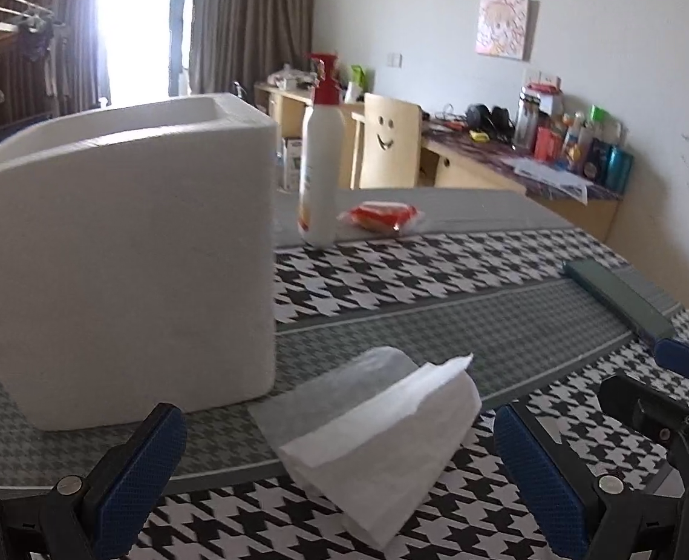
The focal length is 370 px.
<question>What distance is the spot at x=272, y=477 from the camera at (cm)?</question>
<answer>Somewhere near 17.6 cm.</answer>
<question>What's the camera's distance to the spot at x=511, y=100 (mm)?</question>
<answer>1356 mm from the camera.</answer>
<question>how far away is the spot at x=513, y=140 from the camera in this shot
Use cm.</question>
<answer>Its depth is about 118.5 cm.</answer>
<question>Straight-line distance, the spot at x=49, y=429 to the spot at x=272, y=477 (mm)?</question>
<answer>About 147 mm.</answer>
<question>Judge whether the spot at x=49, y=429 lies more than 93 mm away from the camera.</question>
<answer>Yes</answer>
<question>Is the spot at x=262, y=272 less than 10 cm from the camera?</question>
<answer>No</answer>
